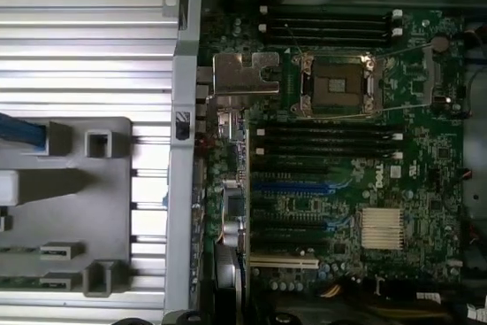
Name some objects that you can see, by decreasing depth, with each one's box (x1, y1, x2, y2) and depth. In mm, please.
blue plastic part: [252, 182, 336, 195], 391 mm
green computer motherboard: [199, 8, 466, 290], 388 mm
blue plastic part: [325, 215, 352, 231], 385 mm
silver heat sink: [361, 208, 404, 250], 377 mm

